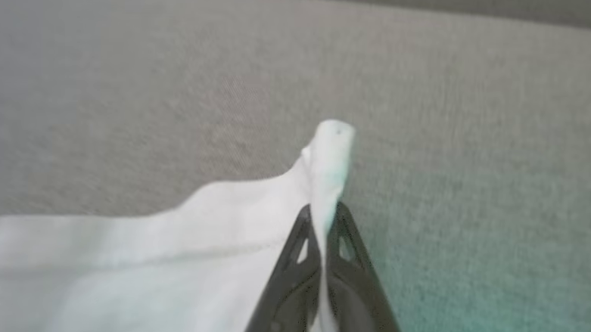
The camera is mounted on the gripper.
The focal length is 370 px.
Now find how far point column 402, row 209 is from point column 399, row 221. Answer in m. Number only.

0.004

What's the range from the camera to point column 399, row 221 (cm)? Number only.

11.2

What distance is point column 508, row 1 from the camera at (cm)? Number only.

25.5

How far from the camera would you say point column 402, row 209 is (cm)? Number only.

11.4

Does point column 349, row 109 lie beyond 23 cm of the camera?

No

